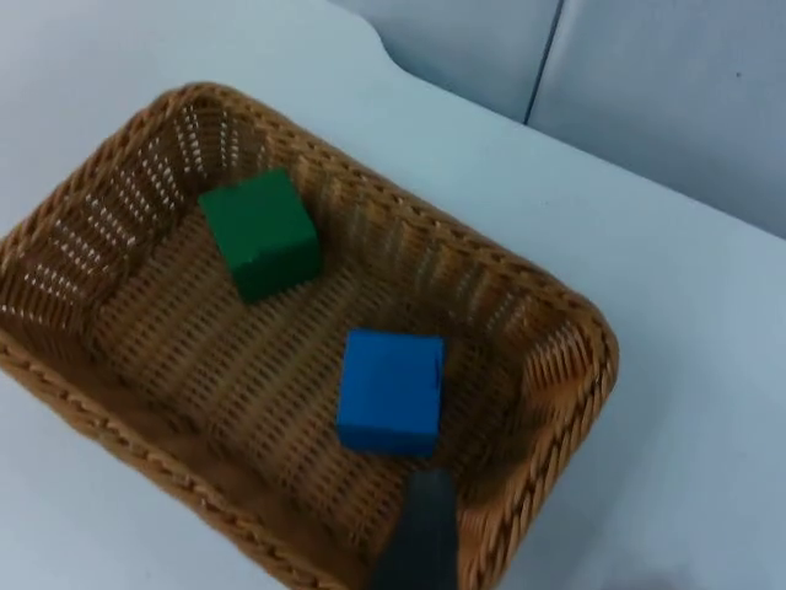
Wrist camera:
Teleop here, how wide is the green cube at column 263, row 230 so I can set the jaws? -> 0.049 m
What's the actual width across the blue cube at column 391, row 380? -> 0.048 m
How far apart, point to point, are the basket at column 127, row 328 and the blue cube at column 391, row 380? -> 0.162 m
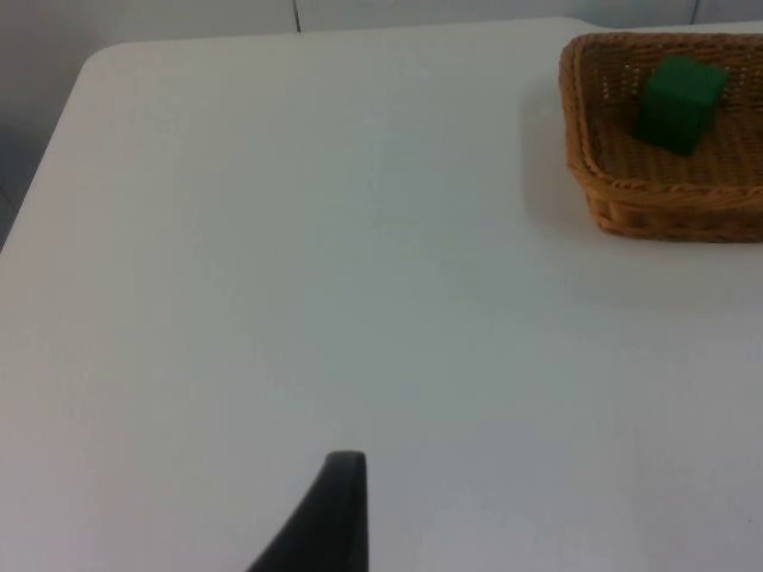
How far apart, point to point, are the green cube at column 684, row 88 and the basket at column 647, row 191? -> 0.126 m
